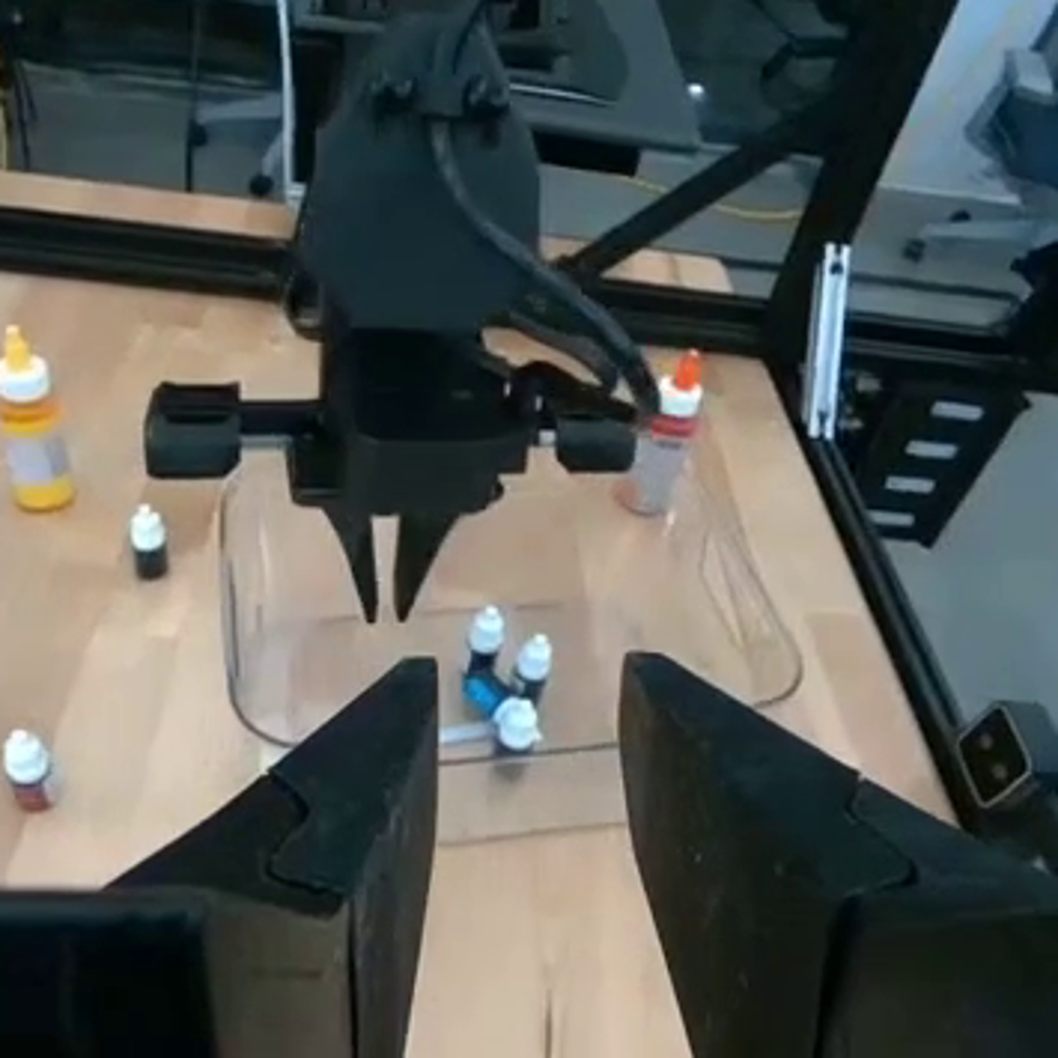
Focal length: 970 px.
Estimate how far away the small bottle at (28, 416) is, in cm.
57.5
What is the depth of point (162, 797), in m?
0.464
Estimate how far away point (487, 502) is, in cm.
32.3
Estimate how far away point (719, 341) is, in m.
0.856
